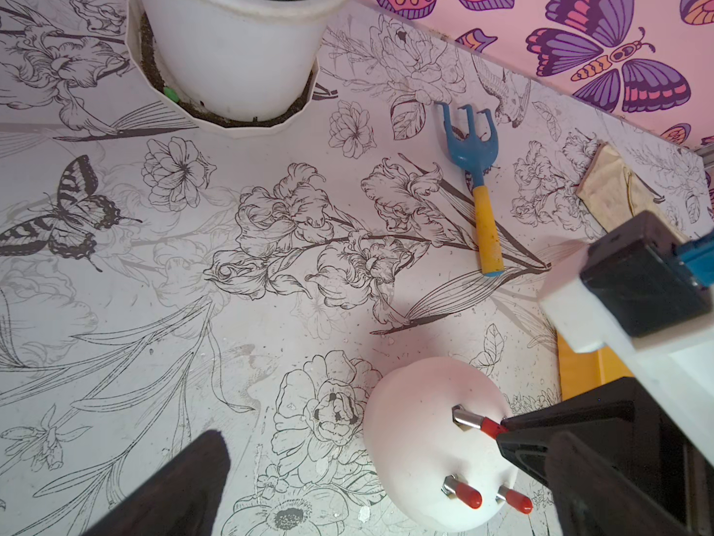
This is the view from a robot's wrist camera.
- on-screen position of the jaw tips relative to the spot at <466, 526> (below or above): above
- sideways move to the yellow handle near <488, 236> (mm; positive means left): -116
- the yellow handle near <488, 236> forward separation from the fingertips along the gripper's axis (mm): 297
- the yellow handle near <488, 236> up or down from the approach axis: down
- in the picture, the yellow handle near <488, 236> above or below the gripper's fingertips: above
